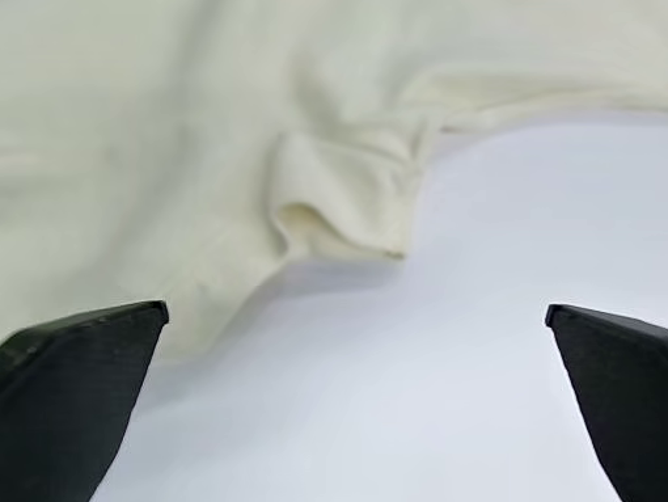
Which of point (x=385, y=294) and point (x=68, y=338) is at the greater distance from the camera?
point (x=385, y=294)

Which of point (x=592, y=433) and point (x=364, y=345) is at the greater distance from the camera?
point (x=364, y=345)

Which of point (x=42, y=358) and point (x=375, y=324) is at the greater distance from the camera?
point (x=375, y=324)

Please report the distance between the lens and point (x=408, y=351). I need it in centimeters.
18.2

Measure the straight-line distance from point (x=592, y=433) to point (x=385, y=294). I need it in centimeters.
11.5

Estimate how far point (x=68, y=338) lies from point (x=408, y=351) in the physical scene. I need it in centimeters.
14.2

